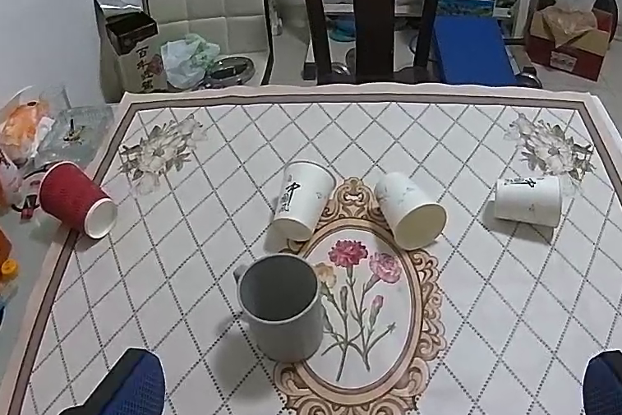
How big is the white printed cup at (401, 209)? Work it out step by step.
True size ≈ 10.2 cm
Opposite edges: (375, 187), (435, 238)
Size in pixels = √((435 - 375)² + (238 - 187)²) = 79 px
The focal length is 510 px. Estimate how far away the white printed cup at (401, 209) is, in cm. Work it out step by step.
Distance from the camera = focal length × true size / size in pixels = 510 × 10.2 / 79 = 65.8 cm
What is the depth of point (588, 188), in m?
0.732
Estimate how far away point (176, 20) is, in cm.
147.9
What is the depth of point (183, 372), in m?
0.527
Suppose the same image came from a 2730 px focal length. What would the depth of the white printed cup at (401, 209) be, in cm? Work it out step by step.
Distance from the camera = focal length × true size / size in pixels = 2730 × 10.2 / 79 = 352.5 cm
